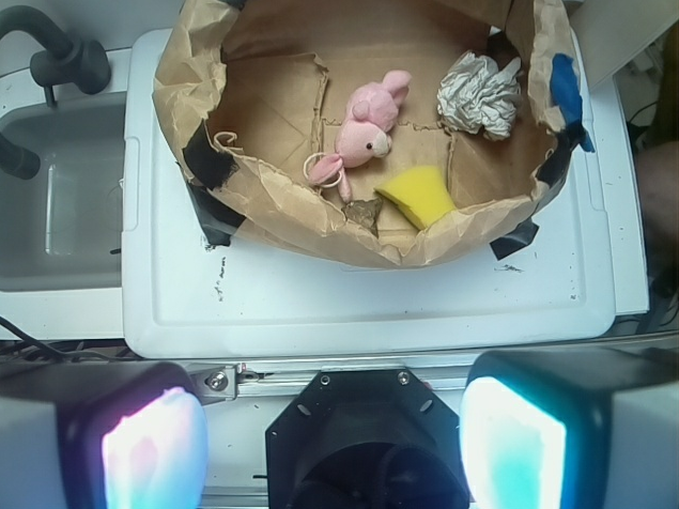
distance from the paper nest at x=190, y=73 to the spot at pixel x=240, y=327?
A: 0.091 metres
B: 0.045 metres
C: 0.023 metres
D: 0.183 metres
D
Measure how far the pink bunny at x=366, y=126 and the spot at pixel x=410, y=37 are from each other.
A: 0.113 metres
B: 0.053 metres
A
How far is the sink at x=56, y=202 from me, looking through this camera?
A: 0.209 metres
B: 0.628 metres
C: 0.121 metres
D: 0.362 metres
D
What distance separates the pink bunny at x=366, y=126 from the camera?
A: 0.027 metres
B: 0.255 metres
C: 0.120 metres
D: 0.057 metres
B
